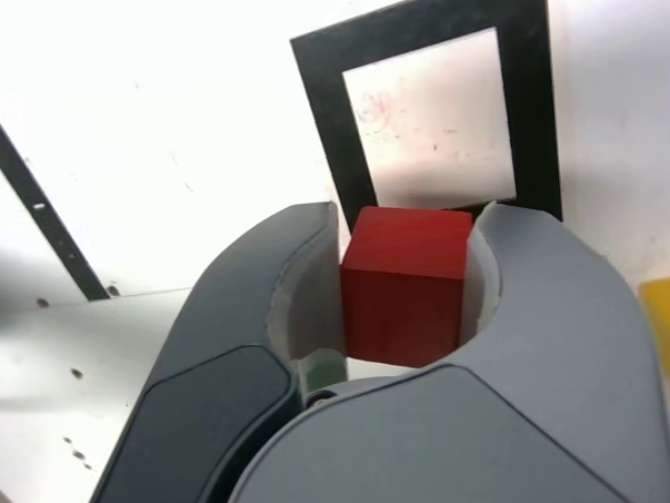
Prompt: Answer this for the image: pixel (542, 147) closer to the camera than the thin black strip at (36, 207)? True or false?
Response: true

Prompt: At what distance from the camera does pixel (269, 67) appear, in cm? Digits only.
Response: 18.7

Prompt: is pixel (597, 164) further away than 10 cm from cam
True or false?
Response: true

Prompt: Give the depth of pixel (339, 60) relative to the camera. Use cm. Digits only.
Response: 17.9

